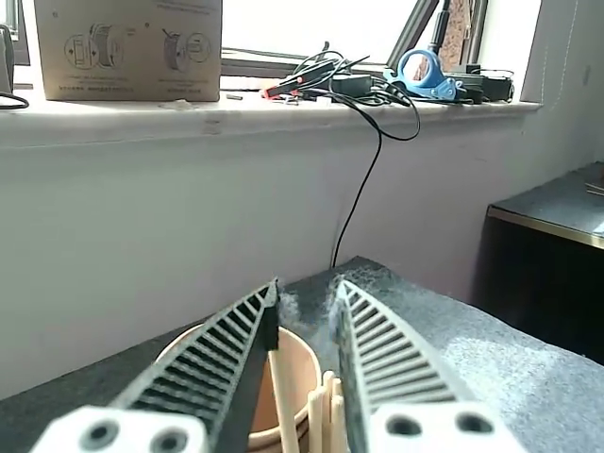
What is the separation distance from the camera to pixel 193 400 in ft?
0.29

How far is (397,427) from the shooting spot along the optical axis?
76 millimetres

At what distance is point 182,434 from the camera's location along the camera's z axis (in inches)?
2.88

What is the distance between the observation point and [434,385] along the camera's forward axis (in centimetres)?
8.7

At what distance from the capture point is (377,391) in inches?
3.41

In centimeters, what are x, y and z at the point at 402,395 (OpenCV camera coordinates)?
(2.0, 3.4, 8.5)

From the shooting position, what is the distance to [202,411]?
85 mm

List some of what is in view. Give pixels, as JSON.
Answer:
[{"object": "pale wooden chopsticks", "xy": [326, 415]}]

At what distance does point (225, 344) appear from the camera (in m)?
0.10

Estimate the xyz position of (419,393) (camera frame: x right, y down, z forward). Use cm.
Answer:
(2.4, 3.4, 8.5)

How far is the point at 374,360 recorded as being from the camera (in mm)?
95
